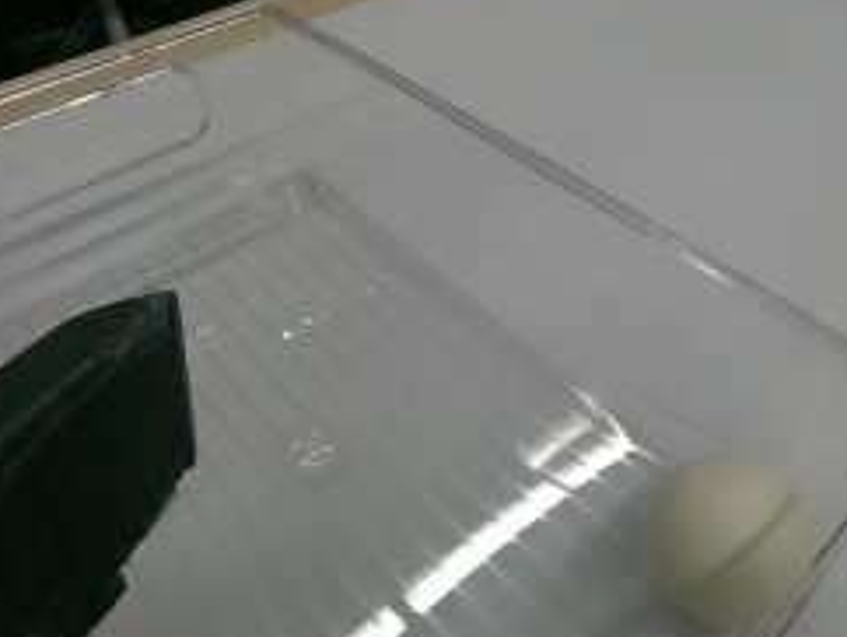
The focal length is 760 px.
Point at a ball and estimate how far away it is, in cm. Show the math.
Pixel: (729, 537)
Edges: (668, 598), (787, 479)
Apparent span = √((787 - 668)² + (598 - 479)²) = 168 px
Real span ≈ 3.9 cm
Distance from the camera = focal length × real span / apparent span = 760 × 3.9 / 168 = 17.6 cm
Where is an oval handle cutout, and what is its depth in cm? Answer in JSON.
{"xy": [78, 145], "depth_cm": 31.6}
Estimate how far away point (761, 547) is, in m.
0.17
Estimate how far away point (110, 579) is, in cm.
7.0
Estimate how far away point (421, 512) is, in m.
0.22
